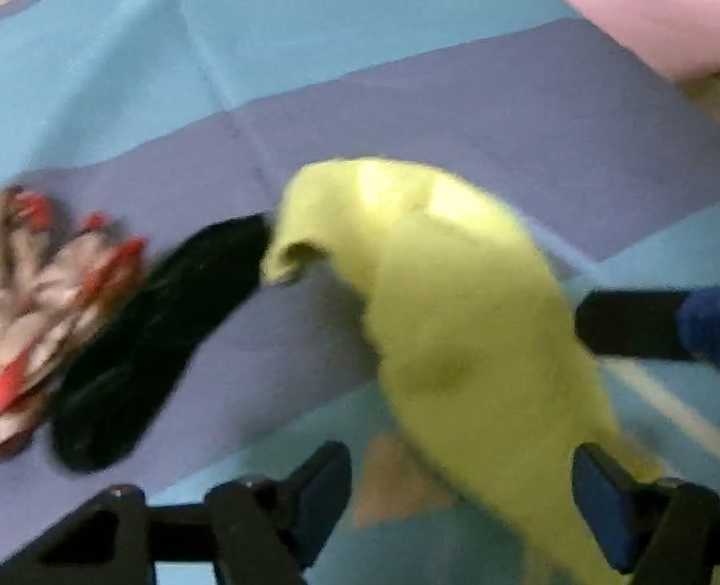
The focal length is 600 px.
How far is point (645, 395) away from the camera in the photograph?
0.200 m

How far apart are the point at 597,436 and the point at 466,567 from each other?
0.191 feet

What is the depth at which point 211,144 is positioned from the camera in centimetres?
27.3

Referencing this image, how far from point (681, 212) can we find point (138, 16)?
0.339 metres

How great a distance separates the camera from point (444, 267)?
0.185m

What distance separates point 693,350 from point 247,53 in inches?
11.15

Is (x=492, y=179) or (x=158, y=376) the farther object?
(x=492, y=179)

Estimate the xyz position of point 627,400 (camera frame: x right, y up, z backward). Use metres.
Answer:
(0.096, -0.040, -0.199)

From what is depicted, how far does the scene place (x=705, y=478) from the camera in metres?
0.179

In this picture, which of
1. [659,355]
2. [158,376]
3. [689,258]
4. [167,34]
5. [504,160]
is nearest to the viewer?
[659,355]

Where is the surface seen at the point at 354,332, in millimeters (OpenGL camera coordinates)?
(-2, -14, -217)

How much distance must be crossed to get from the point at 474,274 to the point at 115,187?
0.568ft

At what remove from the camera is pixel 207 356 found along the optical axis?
210 millimetres

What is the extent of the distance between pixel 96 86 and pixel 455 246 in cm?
23.0

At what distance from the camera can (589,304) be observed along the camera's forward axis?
15.6 centimetres

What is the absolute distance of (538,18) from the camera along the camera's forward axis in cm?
35.2

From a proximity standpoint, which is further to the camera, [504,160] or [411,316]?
[504,160]

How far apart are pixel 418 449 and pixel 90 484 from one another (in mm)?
114

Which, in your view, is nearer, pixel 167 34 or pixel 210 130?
pixel 210 130

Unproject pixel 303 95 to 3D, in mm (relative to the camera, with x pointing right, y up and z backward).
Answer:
(-31, 100, -295)

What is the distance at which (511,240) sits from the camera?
21.5cm

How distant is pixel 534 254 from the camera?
213 millimetres

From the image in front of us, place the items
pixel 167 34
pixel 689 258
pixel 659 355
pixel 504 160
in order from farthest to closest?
pixel 167 34, pixel 504 160, pixel 689 258, pixel 659 355
